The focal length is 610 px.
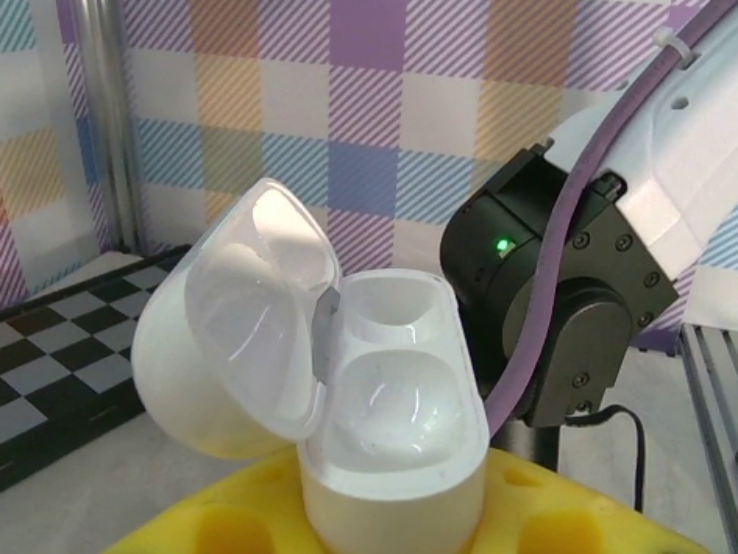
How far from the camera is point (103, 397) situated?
0.492 metres

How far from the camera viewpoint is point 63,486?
462mm

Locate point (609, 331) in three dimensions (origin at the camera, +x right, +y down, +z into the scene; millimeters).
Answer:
(82, 19, 207)

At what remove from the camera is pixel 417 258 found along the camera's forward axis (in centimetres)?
77.3

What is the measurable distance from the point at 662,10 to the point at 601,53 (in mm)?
67

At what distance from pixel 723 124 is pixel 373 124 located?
541 mm

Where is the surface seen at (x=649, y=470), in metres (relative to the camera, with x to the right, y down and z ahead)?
(0.228, 0.157, 0.490)

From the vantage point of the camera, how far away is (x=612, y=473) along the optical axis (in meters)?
0.486

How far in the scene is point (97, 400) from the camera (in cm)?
48.9

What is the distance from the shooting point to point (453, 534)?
6.4 cm

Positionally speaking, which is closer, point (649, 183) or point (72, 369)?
point (649, 183)

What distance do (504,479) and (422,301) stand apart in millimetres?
30

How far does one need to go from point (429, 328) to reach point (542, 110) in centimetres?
62.3

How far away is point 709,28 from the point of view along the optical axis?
0.216m

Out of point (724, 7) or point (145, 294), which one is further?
point (145, 294)

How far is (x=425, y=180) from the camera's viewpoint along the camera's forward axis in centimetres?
72.6

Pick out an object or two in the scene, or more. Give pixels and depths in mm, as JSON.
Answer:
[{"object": "open case", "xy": [390, 414], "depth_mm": 68}]

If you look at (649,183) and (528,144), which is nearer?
(649,183)
